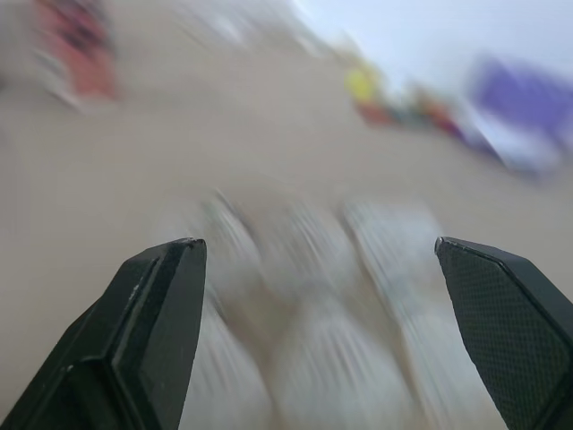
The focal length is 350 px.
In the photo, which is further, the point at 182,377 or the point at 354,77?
the point at 354,77

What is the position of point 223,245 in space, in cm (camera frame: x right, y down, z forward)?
(-4.5, 1.9, 24.4)

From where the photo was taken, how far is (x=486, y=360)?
0.259 ft

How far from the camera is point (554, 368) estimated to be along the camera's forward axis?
2.35 inches

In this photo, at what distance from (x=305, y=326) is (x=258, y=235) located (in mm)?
77

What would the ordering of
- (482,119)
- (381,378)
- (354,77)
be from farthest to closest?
(354,77) → (482,119) → (381,378)

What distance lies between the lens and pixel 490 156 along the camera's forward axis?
412 millimetres

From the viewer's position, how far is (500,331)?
74 millimetres

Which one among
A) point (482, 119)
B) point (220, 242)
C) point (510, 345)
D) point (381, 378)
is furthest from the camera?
point (482, 119)

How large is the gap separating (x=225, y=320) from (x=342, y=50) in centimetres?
57.5

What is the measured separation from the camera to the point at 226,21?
55.2 centimetres

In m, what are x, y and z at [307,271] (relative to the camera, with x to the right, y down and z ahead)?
(0.012, 0.036, 0.237)

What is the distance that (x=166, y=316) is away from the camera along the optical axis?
0.220 feet

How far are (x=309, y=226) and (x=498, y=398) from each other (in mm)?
197

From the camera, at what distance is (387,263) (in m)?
0.25

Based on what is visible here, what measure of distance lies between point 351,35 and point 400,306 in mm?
544

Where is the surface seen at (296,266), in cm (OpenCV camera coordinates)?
(0.5, 3.3, 23.9)

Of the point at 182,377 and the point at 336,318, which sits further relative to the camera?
the point at 336,318

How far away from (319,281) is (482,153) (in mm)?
301

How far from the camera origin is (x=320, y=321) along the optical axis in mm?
210

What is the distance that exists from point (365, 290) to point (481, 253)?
0.508ft

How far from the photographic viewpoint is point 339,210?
284 mm

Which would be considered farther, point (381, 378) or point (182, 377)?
point (381, 378)
